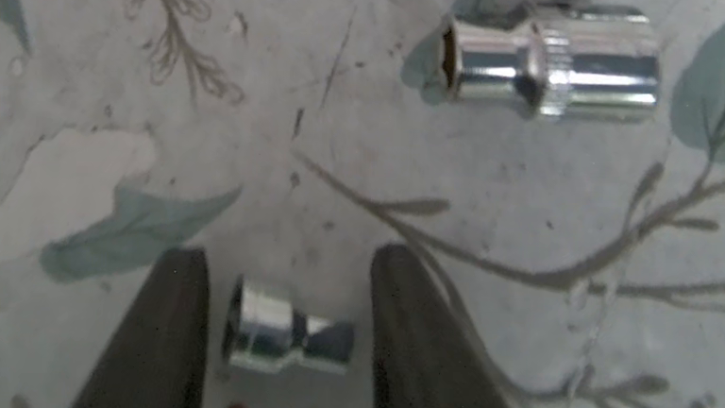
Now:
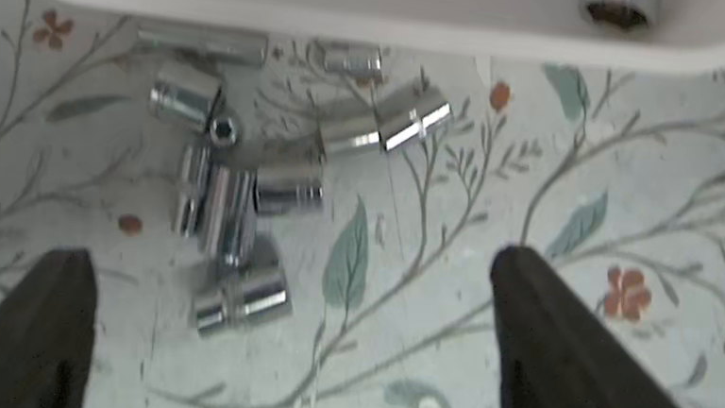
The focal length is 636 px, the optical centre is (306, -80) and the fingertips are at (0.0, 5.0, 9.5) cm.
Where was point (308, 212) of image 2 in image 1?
out of view
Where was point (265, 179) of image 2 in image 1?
out of view
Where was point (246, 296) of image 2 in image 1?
[571, 55]
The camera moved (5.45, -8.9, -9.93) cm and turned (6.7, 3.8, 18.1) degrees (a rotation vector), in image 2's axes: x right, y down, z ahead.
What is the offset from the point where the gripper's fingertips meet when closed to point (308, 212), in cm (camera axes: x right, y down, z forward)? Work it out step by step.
Match in image 1: out of view, so can't triangulate
Depth by eye ≈ 20.7 cm
Right of the camera ≈ 0.1 cm
Down from the camera ≈ 8.9 cm
Offset = (right, down, depth) - fingertips = (0.1, 8.9, 20.7) - (0.0, 5.0, 9.5) = (0.1, 3.9, 11.2) cm
Between the fingers? no
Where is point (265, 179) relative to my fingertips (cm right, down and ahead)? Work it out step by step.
Match in image 1: out of view, so can't triangulate
Depth by eye ≈ 20.5 cm
Right of the camera ≈ -1.3 cm
Down from the camera ≈ 7.8 cm
Offset = (right, down, depth) - fingertips = (-1.3, 7.8, 20.5) - (0.0, 5.0, 9.5) = (-1.3, 2.8, 11.0) cm
Between the fingers? no
